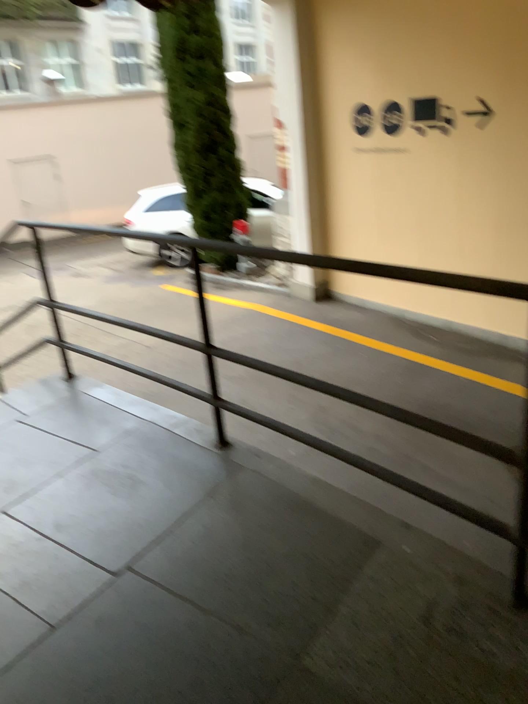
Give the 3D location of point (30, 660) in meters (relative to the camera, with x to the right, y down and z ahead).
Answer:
(-0.66, 0.89, 1.65)

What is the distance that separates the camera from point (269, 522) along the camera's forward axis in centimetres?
210

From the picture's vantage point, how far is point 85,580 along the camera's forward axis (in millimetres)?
1916

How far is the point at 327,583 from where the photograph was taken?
1.81 meters

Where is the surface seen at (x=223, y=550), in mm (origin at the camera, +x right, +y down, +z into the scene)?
(-137, 702, 1986)

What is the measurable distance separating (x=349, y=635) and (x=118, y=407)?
5.98ft

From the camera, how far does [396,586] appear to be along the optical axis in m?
1.76

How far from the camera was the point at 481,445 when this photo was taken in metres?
1.50

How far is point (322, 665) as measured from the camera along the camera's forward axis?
1.54 m

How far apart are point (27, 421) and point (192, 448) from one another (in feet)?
3.23

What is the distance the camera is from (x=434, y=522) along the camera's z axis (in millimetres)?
3145

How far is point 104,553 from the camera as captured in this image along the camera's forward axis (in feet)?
6.66

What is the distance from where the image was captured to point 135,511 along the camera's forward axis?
2227 mm

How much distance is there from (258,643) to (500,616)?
2.23ft

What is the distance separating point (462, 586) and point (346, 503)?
55cm

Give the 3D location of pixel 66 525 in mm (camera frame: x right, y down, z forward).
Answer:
(-740, 680, 2188)

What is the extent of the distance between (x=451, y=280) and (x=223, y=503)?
4.11 ft
